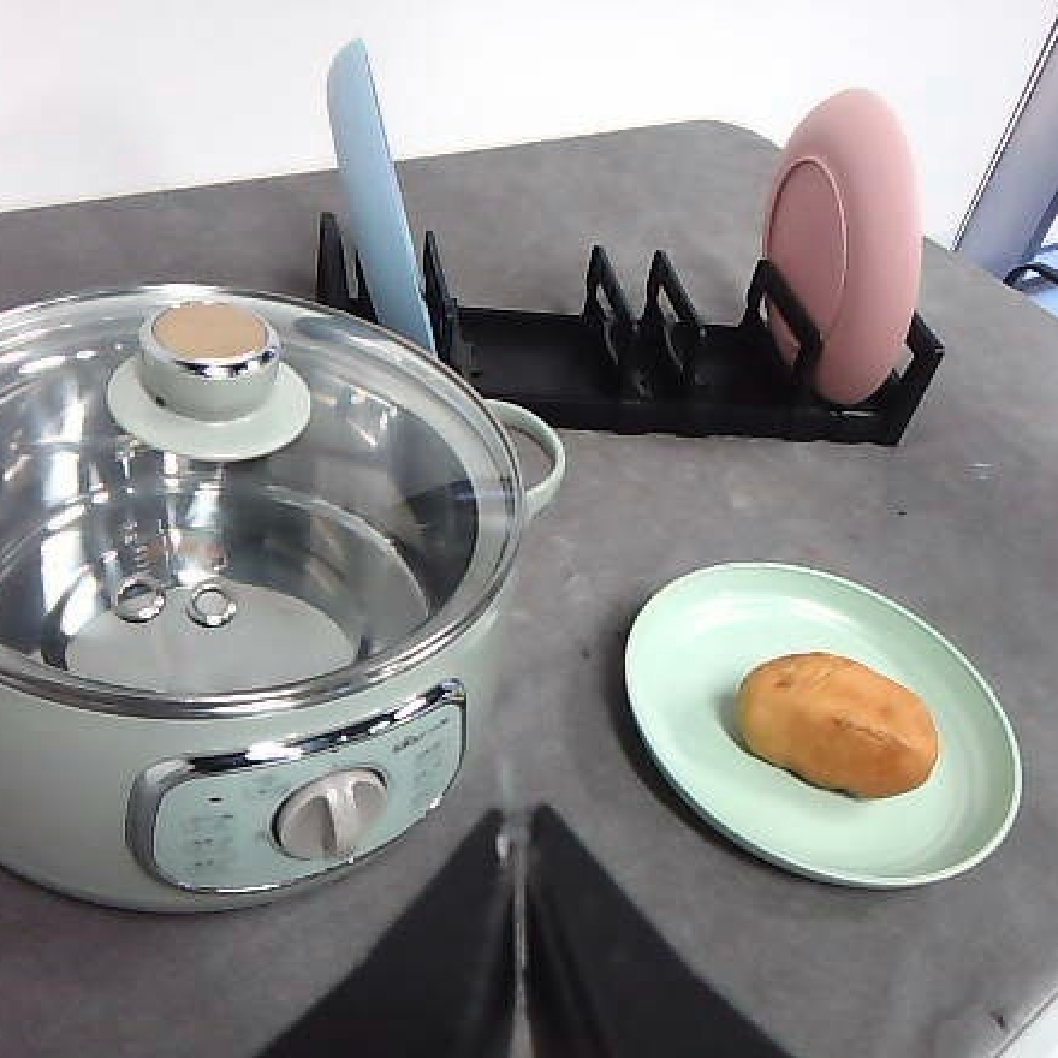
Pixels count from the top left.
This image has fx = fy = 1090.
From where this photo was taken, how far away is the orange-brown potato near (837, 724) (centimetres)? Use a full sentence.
The orange-brown potato near (837, 724) appears at a camera distance of 50.9 cm.
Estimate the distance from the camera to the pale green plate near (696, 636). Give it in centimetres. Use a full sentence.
The distance from the camera to the pale green plate near (696, 636) comes out to 59.8 cm.
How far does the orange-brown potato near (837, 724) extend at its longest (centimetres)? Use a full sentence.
The estimate for the length of the orange-brown potato near (837, 724) is 9.4 cm.
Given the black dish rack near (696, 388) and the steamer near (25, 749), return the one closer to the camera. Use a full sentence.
Of the black dish rack near (696, 388) and the steamer near (25, 749), the one in front from the camera's view is the steamer.
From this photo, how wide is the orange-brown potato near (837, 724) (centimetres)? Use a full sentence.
The width across the orange-brown potato near (837, 724) works out to 6.3 cm.
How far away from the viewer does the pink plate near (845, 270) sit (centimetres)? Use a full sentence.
From where the picture was taken, the pink plate near (845, 270) is about 66.9 cm away.
